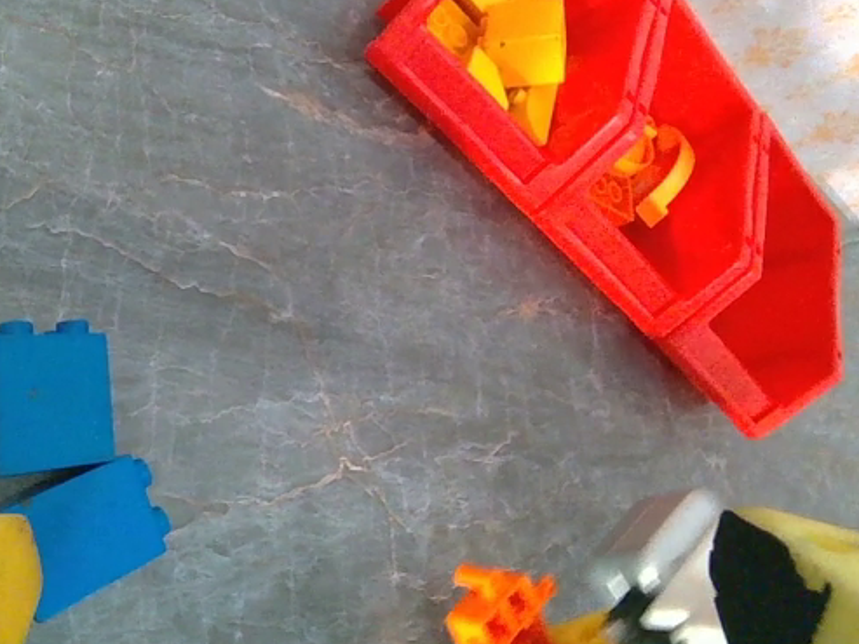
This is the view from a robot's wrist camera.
Fingertips to the blue lego at (40, 385): how far? No need to be exact.
5 inches
Which way should I jog the tool to line it up with the yellow brick at (523, 28), left or right?
Right
If we only count the gripper's forward direction, how far is the yellow brick at (523, 28) from the fingertips? No need to be exact.
12 inches
